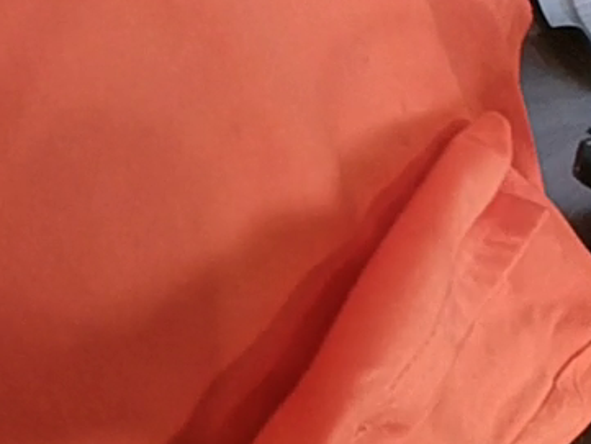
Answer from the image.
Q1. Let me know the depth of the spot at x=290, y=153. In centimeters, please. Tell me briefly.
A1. It's roughly 13.1 centimetres from the lens.

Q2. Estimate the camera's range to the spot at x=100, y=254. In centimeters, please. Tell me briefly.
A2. 9.2 centimetres from the camera.

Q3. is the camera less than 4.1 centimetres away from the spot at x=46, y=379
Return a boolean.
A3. False

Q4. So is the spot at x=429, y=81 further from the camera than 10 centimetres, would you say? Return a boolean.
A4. True

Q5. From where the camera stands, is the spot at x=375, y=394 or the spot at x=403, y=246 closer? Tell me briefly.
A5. The spot at x=375, y=394 sits closer.

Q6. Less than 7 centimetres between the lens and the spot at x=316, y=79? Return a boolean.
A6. False

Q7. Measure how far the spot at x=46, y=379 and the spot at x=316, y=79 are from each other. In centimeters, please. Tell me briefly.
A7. Somewhere around 9.9 centimetres.

